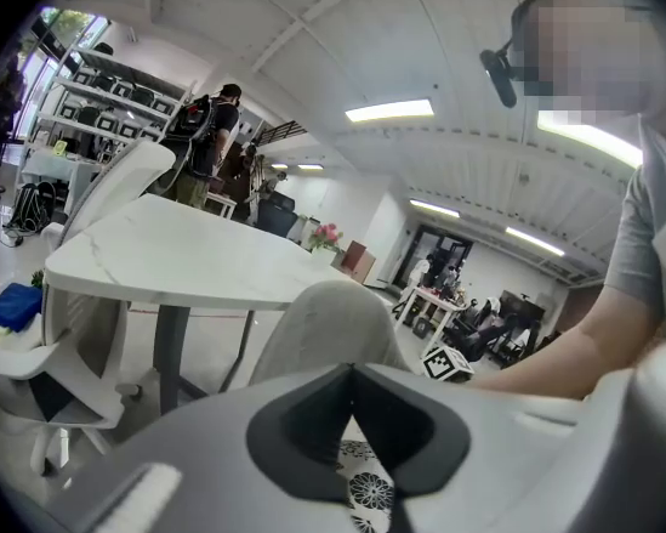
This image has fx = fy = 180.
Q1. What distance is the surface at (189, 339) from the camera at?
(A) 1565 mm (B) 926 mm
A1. (B) 926 mm

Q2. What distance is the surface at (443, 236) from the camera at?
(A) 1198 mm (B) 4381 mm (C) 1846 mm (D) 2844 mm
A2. (B) 4381 mm

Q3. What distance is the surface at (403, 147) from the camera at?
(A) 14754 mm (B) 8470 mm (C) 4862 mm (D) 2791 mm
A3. (D) 2791 mm

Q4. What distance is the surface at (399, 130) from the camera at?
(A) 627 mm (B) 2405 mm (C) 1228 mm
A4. (B) 2405 mm

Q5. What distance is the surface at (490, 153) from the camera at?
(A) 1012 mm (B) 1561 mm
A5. (B) 1561 mm

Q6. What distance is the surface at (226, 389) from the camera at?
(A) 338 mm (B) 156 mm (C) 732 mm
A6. (C) 732 mm

